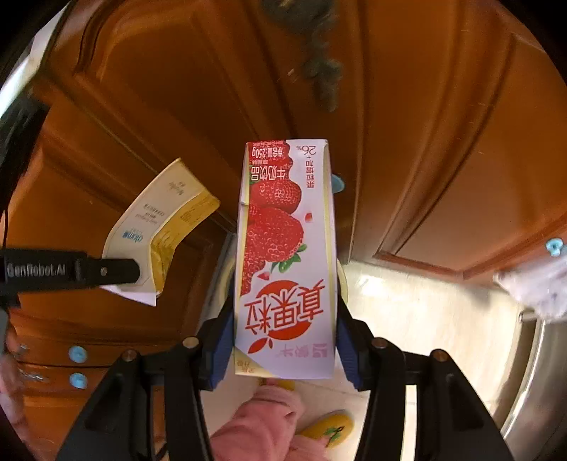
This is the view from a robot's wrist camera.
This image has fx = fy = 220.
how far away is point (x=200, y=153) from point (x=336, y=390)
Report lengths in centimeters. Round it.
Approx. 62 centimeters
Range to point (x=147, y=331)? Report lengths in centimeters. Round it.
Approx. 39 centimeters
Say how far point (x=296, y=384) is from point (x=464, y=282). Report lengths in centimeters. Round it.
Approx. 54 centimeters
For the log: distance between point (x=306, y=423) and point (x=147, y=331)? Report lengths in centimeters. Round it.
Approx. 49 centimeters
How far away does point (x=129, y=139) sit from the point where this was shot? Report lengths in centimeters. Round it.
Approx. 25 centimeters
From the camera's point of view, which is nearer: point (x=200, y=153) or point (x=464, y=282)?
Point (x=200, y=153)
